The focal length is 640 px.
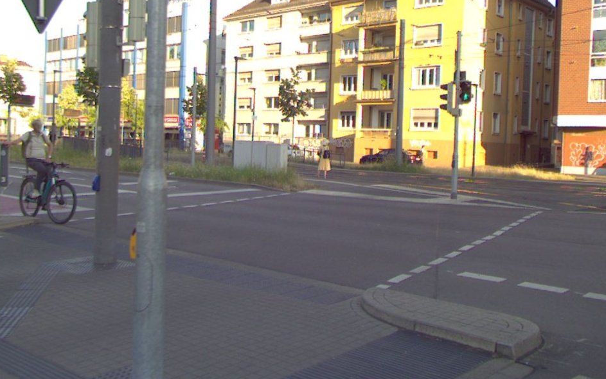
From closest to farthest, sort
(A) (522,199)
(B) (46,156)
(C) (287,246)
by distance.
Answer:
(C) (287,246) < (B) (46,156) < (A) (522,199)

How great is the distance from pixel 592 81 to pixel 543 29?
1786 centimetres

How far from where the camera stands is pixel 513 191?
20751 millimetres

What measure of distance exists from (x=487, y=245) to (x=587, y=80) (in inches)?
1575

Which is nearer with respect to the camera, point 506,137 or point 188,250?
point 188,250

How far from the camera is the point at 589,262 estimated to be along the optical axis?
856 cm

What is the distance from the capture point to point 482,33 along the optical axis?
52327 mm

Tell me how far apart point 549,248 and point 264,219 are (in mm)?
4994

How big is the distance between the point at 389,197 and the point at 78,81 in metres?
19.5

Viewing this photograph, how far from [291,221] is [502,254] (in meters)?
4.14

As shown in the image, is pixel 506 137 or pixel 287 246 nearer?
pixel 287 246

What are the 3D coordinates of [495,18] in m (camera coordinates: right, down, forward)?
(16.02, -13.81, 53.87)

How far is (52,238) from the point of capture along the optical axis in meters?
9.30

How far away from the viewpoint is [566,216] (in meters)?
14.0

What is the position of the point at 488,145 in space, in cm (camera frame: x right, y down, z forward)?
(1546, -356, 5433)

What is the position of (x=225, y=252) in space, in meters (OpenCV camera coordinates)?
(-1.04, 0.80, 8.45)

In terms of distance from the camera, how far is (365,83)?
5943 centimetres

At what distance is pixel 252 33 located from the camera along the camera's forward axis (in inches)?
2713

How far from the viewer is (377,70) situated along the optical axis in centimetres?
5855

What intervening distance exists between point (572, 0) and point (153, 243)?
4404 centimetres

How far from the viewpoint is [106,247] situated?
7682 millimetres

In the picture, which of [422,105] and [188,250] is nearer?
[188,250]

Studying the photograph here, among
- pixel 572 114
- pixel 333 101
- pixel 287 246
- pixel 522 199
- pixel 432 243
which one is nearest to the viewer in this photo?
pixel 287 246
